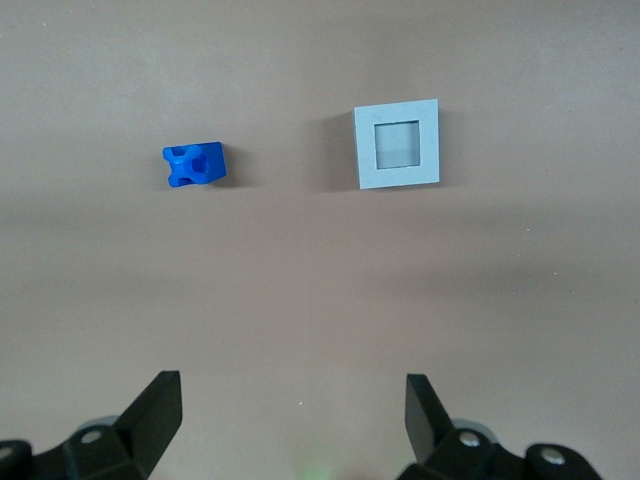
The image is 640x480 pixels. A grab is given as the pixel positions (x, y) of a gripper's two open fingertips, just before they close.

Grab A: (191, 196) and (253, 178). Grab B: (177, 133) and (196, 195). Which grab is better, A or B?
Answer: B

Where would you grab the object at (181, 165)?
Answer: [[180, 196], [202, 132]]

